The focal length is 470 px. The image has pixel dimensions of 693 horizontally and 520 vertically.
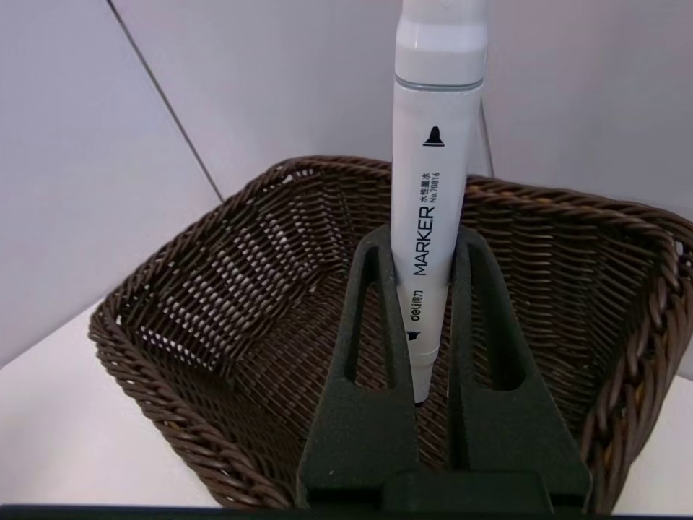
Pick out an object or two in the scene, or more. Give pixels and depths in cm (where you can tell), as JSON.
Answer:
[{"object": "dark brown woven wicker basket", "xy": [212, 310], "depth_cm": 34.6}, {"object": "white plastic marker", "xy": [430, 209]}]

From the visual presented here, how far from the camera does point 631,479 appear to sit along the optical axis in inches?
8.47

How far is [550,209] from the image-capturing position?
0.220 meters

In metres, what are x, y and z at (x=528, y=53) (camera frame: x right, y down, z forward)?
(0.078, -0.089, 0.196)

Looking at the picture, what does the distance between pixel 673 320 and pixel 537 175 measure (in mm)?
103

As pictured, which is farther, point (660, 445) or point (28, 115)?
point (28, 115)

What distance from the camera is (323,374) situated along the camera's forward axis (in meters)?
0.316

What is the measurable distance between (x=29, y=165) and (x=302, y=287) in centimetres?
30.0

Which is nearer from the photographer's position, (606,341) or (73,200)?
(606,341)

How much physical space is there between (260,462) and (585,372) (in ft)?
0.587

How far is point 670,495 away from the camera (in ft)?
0.670

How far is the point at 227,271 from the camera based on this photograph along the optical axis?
351 millimetres

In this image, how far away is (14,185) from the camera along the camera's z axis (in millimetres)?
460

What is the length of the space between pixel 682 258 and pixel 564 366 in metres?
0.106

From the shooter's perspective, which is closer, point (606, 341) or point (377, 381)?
point (606, 341)

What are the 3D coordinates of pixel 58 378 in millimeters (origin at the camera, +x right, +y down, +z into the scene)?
(-260, 107, 437)

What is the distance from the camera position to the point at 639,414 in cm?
13.7

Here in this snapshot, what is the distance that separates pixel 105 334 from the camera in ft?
0.903
